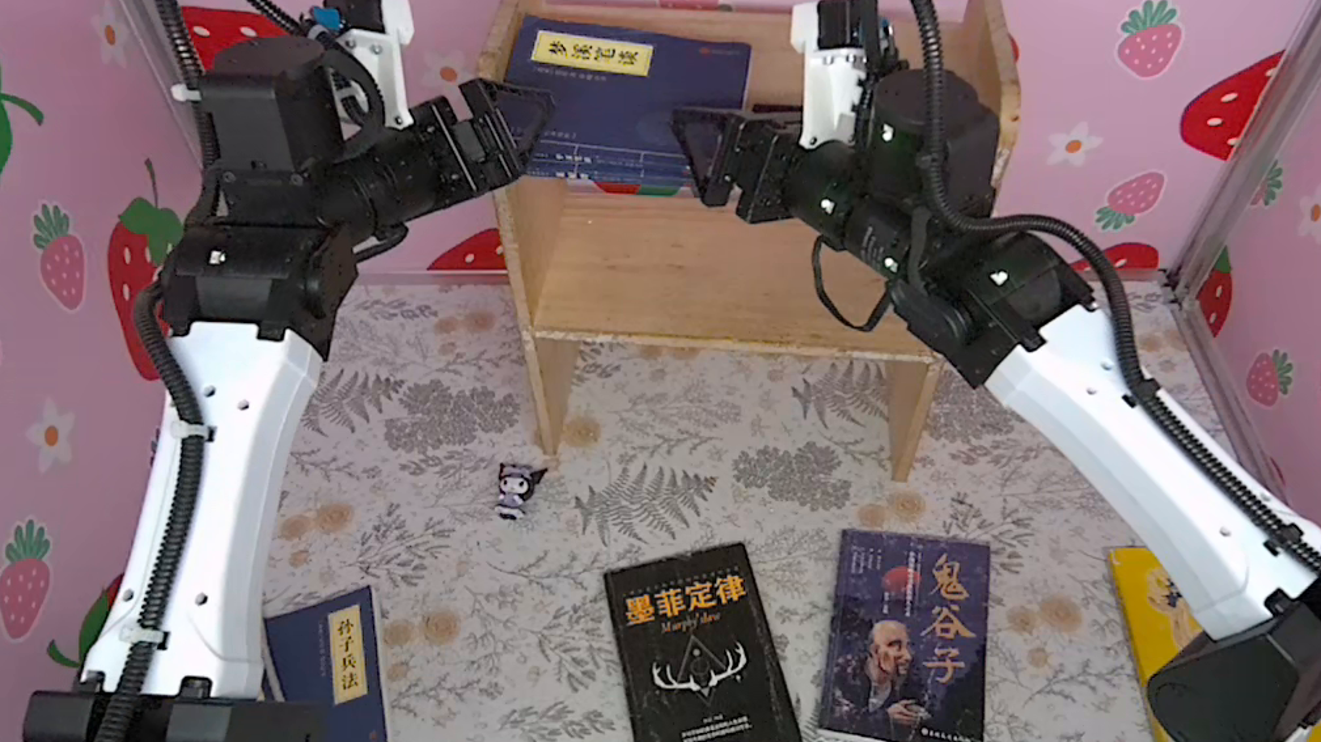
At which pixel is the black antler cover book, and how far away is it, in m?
(703, 681), 0.886 m
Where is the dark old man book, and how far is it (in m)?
(906, 653), 0.906 m
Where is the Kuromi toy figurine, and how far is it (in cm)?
(513, 486), 100.9 cm
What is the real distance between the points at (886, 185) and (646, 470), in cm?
57.3
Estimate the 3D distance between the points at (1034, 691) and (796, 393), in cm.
41.0
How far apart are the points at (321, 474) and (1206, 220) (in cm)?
111.2
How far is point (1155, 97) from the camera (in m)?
1.078
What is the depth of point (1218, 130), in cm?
111.3
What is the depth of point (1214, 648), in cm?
47.9
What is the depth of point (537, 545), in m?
1.000
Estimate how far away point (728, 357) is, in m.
1.157
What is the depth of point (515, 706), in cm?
89.0
